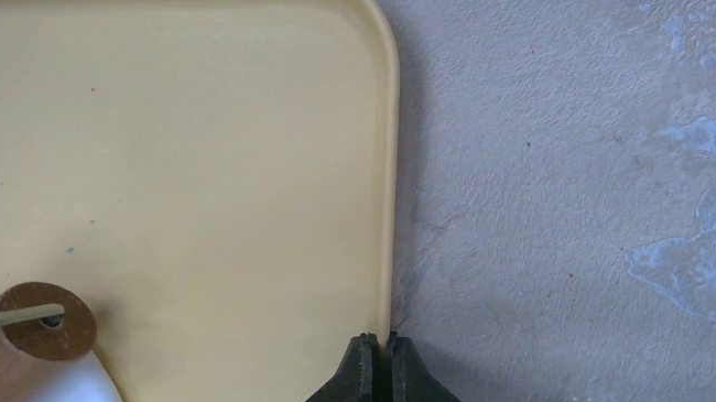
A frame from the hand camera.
[request] Is the tray at 156,125 located on the left relative to the gripper in this image?
[reply] yes
[request] Is the wooden rolling pin at 3,359 located on the left relative to the gripper in this image?
[reply] yes
[request] If the end effector travels 12 cm straight along where it's pointed, does it stop short of the tray at 156,125?
[reply] no
